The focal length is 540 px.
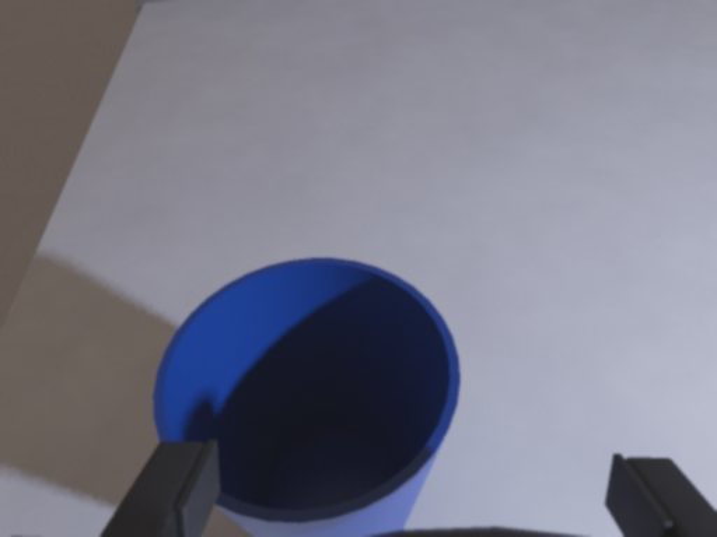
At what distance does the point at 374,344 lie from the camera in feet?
0.670

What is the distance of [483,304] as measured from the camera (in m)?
0.302

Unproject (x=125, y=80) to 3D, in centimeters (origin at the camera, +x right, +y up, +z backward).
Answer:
(-21.8, 17.6, -50.9)

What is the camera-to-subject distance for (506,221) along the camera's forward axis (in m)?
0.348

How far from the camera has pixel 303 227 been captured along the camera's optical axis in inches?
13.93

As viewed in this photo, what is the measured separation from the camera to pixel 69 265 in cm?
34.0

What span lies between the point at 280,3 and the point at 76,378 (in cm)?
49.7

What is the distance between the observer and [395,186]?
37.8 centimetres

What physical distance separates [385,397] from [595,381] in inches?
4.53

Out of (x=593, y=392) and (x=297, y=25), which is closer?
(x=593, y=392)

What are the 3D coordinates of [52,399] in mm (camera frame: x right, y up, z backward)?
(-154, -66, -274)

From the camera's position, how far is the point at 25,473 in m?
0.247

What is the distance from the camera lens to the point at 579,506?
225mm

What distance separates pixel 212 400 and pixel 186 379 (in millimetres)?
19

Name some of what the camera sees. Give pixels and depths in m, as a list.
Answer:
- cup [312,396]: 0.231 m

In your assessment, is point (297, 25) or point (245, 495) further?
point (297, 25)

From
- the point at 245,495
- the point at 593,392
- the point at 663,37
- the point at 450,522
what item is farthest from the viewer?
the point at 663,37

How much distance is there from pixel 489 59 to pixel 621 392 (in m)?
0.349
